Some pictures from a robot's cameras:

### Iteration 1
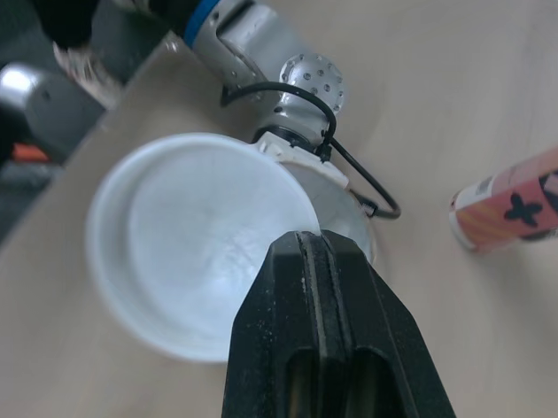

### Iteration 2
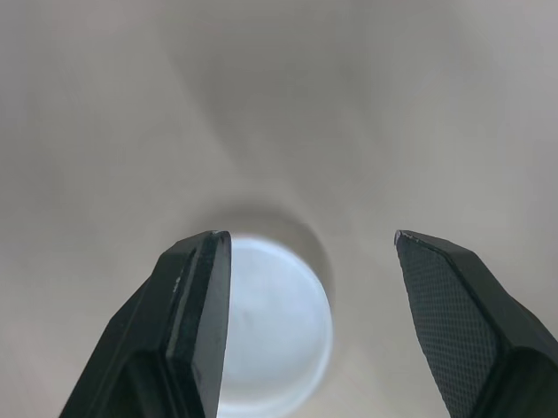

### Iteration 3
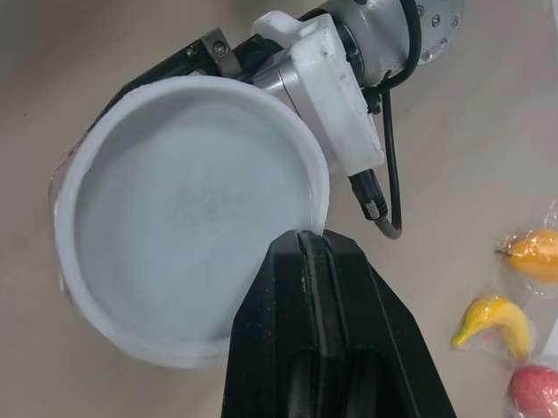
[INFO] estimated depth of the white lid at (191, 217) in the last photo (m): 0.101
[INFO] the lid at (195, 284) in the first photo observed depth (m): 0.114
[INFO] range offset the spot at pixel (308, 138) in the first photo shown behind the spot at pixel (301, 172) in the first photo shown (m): 0.034
